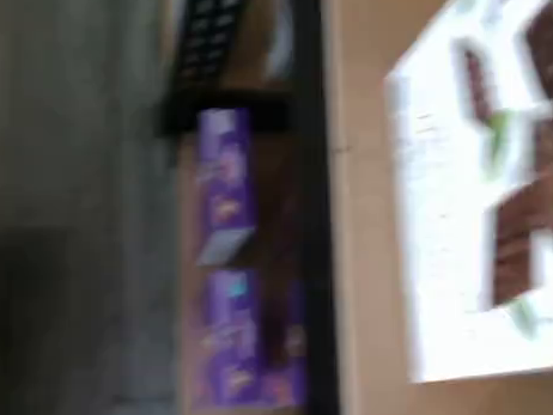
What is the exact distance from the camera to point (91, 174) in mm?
1065

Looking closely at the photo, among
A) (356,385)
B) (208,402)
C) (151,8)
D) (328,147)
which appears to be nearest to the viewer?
(356,385)

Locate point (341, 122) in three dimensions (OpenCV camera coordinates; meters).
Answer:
(0.030, -0.039, 0.334)

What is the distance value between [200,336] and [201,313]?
2.7 centimetres

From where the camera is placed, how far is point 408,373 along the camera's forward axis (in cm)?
30.8

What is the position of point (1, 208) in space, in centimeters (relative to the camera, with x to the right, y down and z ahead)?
(-38.5, 0.2, 102.1)

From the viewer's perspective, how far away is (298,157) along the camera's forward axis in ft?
1.256

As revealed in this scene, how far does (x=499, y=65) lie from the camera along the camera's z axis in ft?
0.809

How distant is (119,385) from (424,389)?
75.2 cm

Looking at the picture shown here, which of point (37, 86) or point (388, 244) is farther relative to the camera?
point (37, 86)

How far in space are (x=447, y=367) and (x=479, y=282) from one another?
0.147 feet

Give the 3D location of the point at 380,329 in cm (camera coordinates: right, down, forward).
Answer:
(4.5, 5.3, 31.1)

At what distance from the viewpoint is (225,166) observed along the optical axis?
31.50 inches

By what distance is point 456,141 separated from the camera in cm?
27.4

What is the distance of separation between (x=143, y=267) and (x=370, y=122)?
753 mm

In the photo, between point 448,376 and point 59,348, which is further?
point 59,348

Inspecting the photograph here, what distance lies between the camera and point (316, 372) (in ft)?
1.121

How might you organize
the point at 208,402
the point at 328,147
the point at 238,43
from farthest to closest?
the point at 238,43 > the point at 208,402 > the point at 328,147

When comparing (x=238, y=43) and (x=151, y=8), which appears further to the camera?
(x=151, y=8)

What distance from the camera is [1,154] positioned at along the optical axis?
104.4cm

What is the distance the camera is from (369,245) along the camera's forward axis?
321 mm

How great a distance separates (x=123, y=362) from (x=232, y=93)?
15.69 inches

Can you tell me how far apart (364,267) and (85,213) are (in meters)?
0.793
